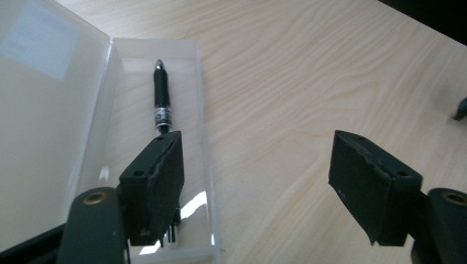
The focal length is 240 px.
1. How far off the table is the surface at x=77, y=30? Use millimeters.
About 36 millimeters.
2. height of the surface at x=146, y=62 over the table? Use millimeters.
About 0 millimeters.
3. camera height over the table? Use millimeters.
About 152 millimeters.
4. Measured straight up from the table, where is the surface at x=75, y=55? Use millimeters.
About 32 millimeters.
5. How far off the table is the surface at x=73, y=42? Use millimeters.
About 35 millimeters.
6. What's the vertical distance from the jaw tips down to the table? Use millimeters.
About 57 millimeters.
